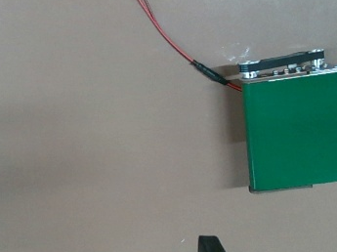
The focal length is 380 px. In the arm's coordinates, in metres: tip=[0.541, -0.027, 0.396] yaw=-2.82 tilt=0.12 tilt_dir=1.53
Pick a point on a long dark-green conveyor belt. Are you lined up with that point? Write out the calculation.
Long dark-green conveyor belt: pixel (334, 123)
Where the gripper would land: (117, 91)
Offset right in the picture ≈ 0.286 m
Offset up in the picture ≈ -0.034 m
Picture right, in the arm's axes = (cos(yaw), sin(yaw)) = (cos(-2.82), sin(-2.82)) = (-0.949, -0.316)
Picture up, in the arm's axes = (-sin(yaw), cos(yaw)) = (0.316, -0.949)
Move = offset right × picture right + offset up × picture up = 0.286 × (-0.949, -0.316) + (-0.034) × (0.316, -0.949) = (-0.282, -0.058) m
New position = tip + move = (0.541, -0.027) + (-0.282, -0.058) = (0.259, -0.085) m
Length of the move = √((-0.282)² + (-0.058)²) = 0.288 m
Lined up (within 0.02 m)? 0.288 ≥ 0.02, so no
